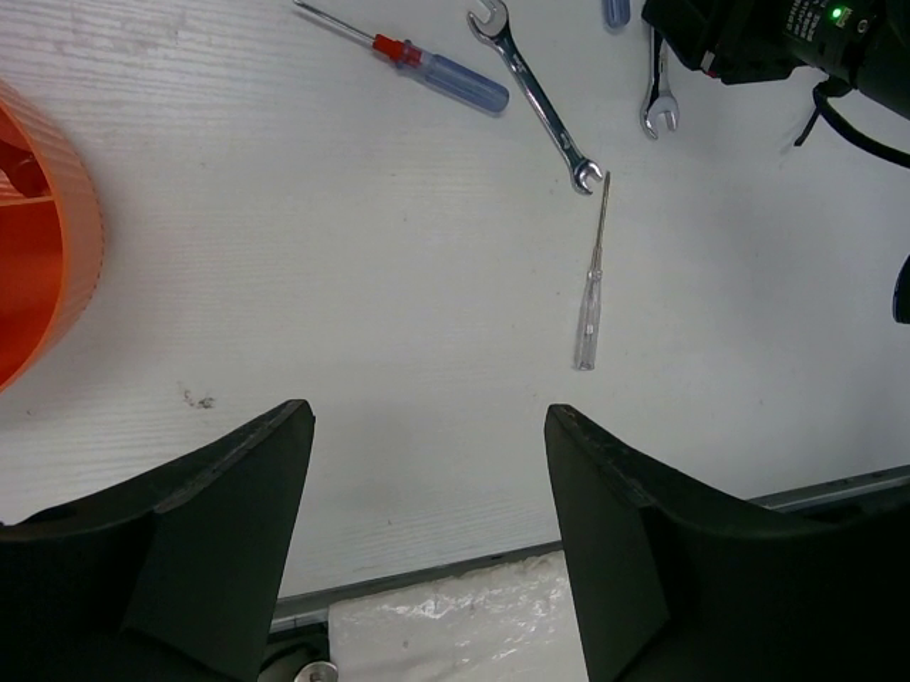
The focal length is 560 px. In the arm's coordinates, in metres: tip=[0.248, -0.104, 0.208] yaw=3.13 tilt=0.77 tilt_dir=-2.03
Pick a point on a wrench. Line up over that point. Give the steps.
Wrench: at (494, 31)
Spot straight below the gripper: (312, 316)
Offset right in the image ≈ 0.109 m
Offset up in the image ≈ 0.163 m
Image right, in the arm's axes = (cos(yaw), sin(yaw)) = (cos(3.13), sin(3.13)) = (-1.000, 0.012)
Image up, in the arm's axes = (-sin(yaw), cos(yaw)) = (-0.012, -1.000)
Move = offset right · image right + offset up · image up = 0.109 · (-1.000, 0.012) + 0.163 · (-0.012, -1.000) = (-0.111, -0.162) m
Goal = tip + move = (0.248, -0.104) + (-0.111, -0.162) = (0.137, -0.266) m
Length of the move = √((-0.111)² + (-0.162)²) = 0.196 m
Lined up to begin with (within 0.02 m)? 0.196 ≥ 0.02, so no
